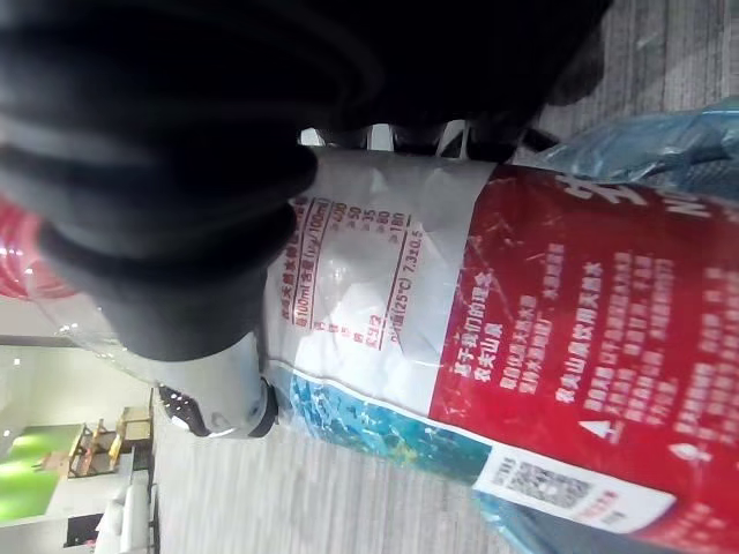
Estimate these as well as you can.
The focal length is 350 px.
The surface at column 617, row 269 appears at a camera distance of 69mm.
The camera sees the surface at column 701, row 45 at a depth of 336mm.
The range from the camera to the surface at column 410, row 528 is 608mm.
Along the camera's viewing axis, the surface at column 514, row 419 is 72mm out.
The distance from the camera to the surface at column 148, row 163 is 41mm.
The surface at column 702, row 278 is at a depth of 66mm.
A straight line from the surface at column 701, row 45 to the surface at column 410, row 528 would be 759mm long.
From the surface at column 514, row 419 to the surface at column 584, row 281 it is 32mm.
